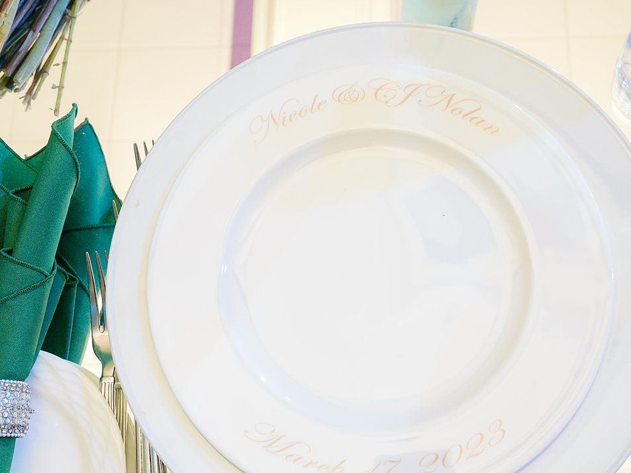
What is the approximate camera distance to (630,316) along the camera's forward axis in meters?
0.33

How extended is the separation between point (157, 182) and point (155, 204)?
0.04ft

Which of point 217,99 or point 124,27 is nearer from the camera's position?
point 217,99

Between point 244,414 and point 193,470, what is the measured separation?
36mm

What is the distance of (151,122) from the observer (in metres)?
0.54

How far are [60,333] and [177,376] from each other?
13 cm

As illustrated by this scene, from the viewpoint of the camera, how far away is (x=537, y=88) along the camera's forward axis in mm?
351

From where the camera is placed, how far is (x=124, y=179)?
1.66 feet

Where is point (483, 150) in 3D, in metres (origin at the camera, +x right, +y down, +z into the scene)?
(0.09, -0.05, 0.35)

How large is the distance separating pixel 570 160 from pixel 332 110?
0.13 metres

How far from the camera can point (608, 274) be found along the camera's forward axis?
0.33m

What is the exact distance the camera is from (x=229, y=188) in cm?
36

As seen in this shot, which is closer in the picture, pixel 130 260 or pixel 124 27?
pixel 130 260

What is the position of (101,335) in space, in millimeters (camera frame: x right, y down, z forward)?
(-130, 60, 397)

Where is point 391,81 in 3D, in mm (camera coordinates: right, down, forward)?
(42, -85, 360)

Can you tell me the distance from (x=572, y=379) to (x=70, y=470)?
0.88 feet

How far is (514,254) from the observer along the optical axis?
35 centimetres

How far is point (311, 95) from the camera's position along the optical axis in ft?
1.18

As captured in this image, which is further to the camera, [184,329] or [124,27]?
[124,27]

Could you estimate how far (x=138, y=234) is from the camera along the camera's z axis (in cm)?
35

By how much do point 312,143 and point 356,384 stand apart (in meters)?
0.13
